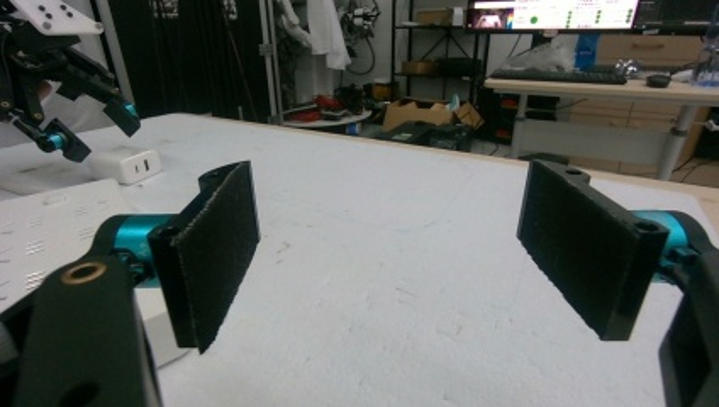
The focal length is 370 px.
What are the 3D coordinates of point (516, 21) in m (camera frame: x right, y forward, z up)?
(0.634, 1.478, 0.733)

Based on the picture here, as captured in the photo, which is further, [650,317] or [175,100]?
[175,100]

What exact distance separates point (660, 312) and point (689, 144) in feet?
7.600

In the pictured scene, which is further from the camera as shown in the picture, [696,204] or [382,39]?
[382,39]

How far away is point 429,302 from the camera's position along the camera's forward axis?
0.214 m

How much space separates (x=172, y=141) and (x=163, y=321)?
43.2cm

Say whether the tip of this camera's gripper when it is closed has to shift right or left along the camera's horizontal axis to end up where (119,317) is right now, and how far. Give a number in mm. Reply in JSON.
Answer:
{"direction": "left", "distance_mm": 43}

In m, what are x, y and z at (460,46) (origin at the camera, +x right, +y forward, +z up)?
(0.839, 3.050, 1.296)

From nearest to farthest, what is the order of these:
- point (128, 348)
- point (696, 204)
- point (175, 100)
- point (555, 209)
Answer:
point (128, 348) → point (555, 209) → point (696, 204) → point (175, 100)

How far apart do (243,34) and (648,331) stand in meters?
2.577

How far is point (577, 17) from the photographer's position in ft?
4.509

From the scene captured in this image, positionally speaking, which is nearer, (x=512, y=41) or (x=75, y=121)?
(x=75, y=121)

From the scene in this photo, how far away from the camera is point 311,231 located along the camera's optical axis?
0.952ft

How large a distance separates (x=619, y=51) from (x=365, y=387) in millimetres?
2426

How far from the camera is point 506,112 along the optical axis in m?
2.613

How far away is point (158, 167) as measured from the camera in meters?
0.414

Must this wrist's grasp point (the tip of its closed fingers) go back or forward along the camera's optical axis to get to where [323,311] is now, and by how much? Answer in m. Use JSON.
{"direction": "forward", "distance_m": 0.096}

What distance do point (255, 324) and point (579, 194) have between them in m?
0.171

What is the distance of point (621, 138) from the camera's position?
155.5 centimetres

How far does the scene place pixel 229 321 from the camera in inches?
7.95

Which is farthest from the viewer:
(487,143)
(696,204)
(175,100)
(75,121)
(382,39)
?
(382,39)

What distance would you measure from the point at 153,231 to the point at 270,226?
231mm

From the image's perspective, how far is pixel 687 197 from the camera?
0.337 metres

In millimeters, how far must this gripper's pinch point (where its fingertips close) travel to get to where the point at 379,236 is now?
170

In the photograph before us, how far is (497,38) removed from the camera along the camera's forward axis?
9.289ft

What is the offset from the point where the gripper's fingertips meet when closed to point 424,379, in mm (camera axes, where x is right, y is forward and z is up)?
(21, 55, -74)

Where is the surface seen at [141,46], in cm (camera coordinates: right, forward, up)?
(-98.2, 164.8, 70.4)
